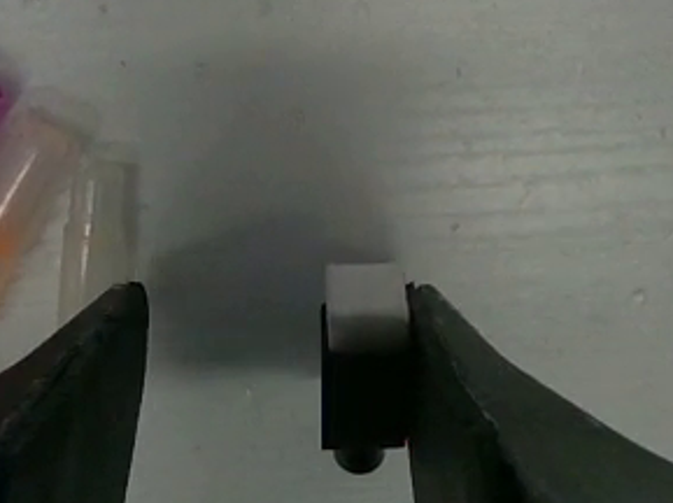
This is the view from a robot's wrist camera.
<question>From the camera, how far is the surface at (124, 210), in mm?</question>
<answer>Roughly 151 mm from the viewpoint.</answer>
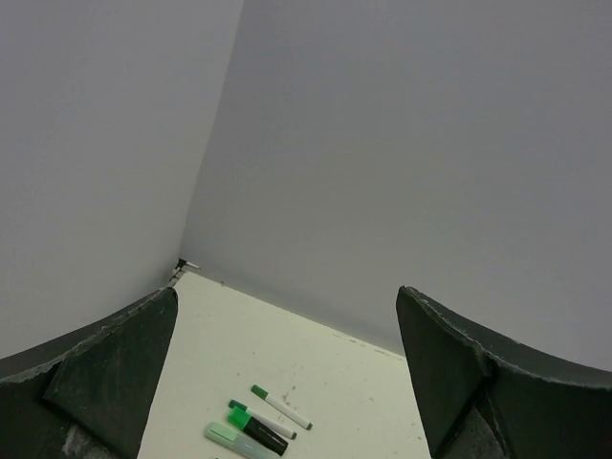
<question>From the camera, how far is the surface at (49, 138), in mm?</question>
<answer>Roughly 346 mm from the viewpoint.</answer>
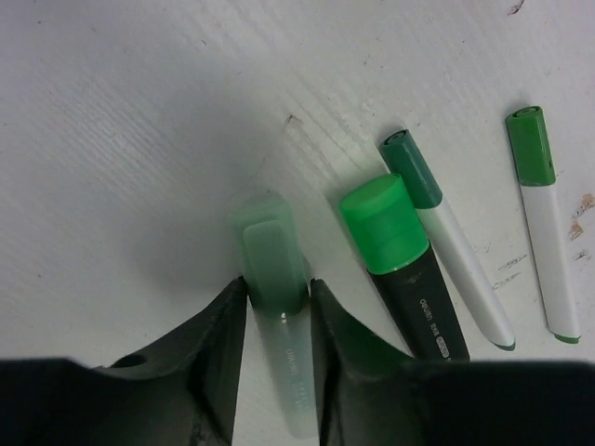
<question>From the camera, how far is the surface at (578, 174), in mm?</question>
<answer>Roughly 156 mm from the viewpoint.</answer>
